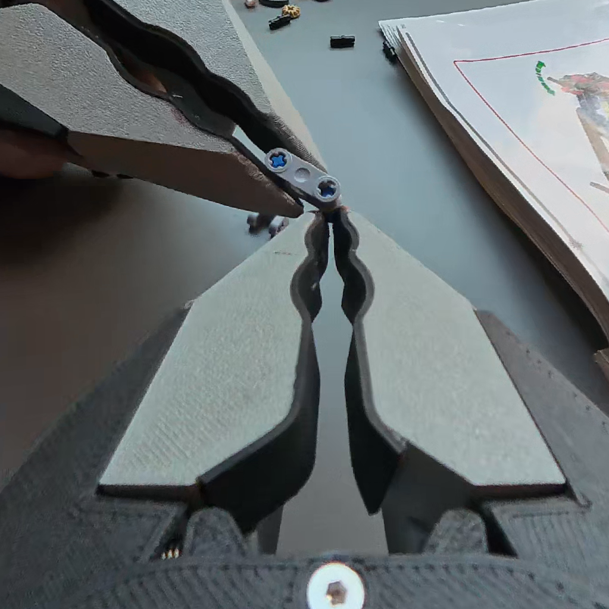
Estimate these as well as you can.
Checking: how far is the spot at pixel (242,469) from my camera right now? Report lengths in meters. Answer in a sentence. From where the picture was taken, the spot at pixel (242,469) is about 0.069 m away.
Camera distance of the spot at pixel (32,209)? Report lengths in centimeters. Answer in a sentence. The camera sees the spot at pixel (32,209) at a depth of 24.3 cm.
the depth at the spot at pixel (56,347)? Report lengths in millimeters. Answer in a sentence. The distance between the lens and the spot at pixel (56,347) is 207 mm.
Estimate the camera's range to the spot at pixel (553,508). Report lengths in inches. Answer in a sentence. The z-distance from the camera to the spot at pixel (553,508) is 2.5 in.
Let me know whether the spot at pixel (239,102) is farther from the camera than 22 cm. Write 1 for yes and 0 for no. 0
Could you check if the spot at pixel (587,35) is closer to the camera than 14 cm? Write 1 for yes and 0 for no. 0
